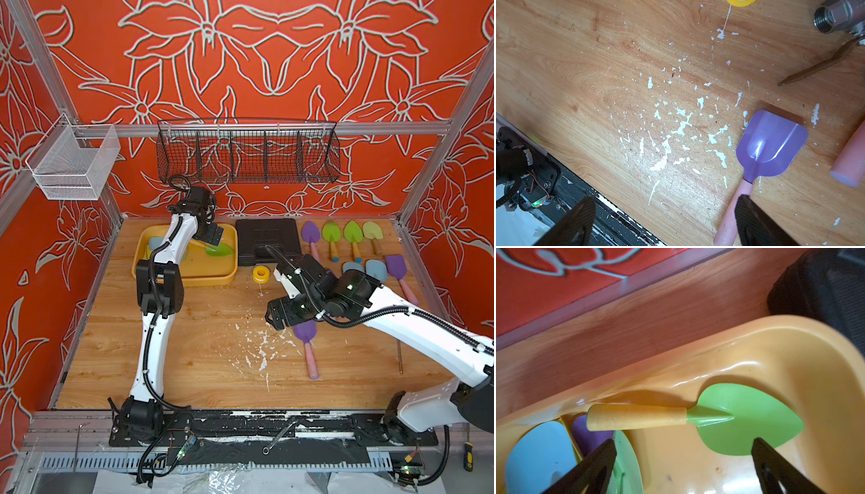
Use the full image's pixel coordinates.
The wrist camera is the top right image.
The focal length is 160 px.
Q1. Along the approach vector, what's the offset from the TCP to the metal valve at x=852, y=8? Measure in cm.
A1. Along the gripper's pointing direction, the metal valve at x=852, y=8 lies ahead of the fingertips by 15.6cm.

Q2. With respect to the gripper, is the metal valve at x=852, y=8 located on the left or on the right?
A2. Relative to my fingers, the metal valve at x=852, y=8 is on my right.

